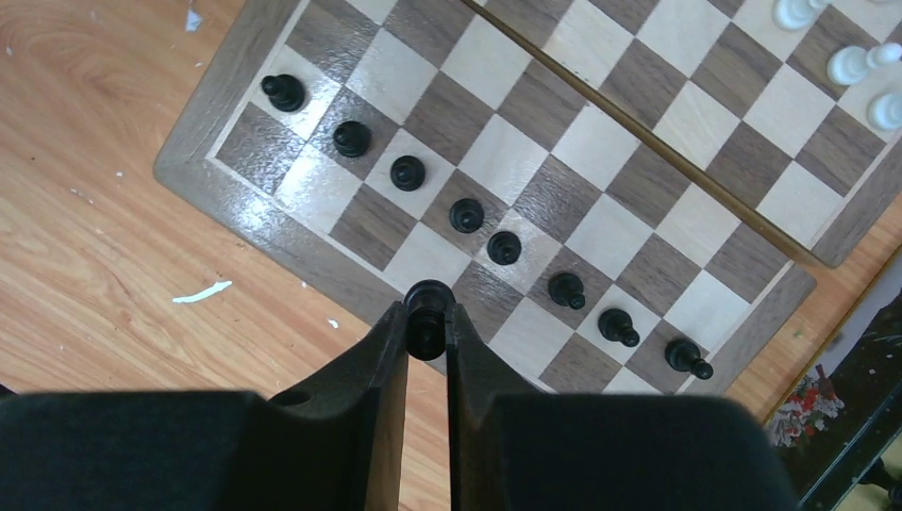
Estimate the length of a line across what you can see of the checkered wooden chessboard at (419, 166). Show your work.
True size: about 28.5 cm
Edges: (229, 36), (731, 380)
Size in the image = sqrt((731 - 229)^2 + (380 - 36)^2) = 609 px
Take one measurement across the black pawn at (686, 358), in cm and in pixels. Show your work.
True size: about 2.3 cm
Edges: (670, 342), (706, 378)
Size in the image = sqrt((706 - 670)^2 + (378 - 342)^2) = 51 px
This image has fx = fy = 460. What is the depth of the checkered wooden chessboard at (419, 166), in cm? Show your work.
Distance = focal length * true size / size in the image = 460 * 28.5 / 609 = 21.5 cm
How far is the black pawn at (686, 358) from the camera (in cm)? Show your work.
Distance = focal length * true size / size in the image = 460 * 2.3 / 51 = 20.7 cm
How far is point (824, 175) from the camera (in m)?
0.21
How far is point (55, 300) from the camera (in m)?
0.24
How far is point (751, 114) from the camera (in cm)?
20.3
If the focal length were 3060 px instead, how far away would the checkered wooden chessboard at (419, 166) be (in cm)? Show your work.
Distance = focal length * true size / size in the image = 3060 * 28.5 / 609 = 143.2 cm
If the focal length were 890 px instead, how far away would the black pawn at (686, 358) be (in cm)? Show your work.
Distance = focal length * true size / size in the image = 890 * 2.3 / 51 = 40.1 cm
